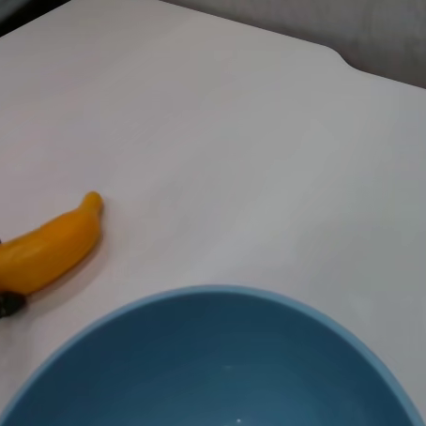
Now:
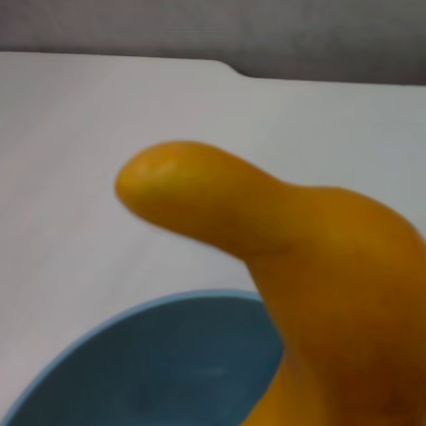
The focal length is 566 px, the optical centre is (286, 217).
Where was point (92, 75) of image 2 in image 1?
[212, 36]
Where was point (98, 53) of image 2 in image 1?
[219, 16]
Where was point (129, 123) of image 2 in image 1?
[243, 87]
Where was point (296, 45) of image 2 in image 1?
[408, 48]
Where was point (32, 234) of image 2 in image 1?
[148, 166]
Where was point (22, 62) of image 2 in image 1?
[148, 9]
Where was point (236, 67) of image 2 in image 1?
[345, 56]
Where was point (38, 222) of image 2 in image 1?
[154, 158]
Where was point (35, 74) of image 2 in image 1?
[159, 23]
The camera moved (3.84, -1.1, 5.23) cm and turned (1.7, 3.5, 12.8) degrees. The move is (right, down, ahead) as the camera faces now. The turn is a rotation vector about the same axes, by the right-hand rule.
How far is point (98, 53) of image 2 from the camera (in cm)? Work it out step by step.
Match in image 1: (219, 16)
Lens distortion: small
Corrected for the turn = (219, 16) rotated by (-1.7, -3.5, -12.8) degrees = (143, 56)
Shift in x = 143 - 98 = 45 px
Pixels from centre = 143 - 286 = -143 px
Depth = (focal length * move right - pixels from centre * move ahead) / shift = (566 * 3.84 - (-143) * 5.23) / 45 = (2173.44 - (-747.89)) / 45 = 2921.33 / 45 = 64.9 cm
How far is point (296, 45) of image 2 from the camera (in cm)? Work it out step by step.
Match in image 1: (408, 48)
Lens distortion: small
Corrected for the turn = (408, 48) rotated by (-1.7, -3.5, -12.8) degrees = (334, 49)
Shift in x = 334 - 296 = 38 px
Pixels from centre = 334 - 286 = 48 px
Depth = (focal length * move right - pixels from centre * move ahead) / shift = (566 * 3.84 - 48 * 5.23) / 38 = (2173.44 - 251.04) / 38 = 1922.4 / 38 = 50.6 cm
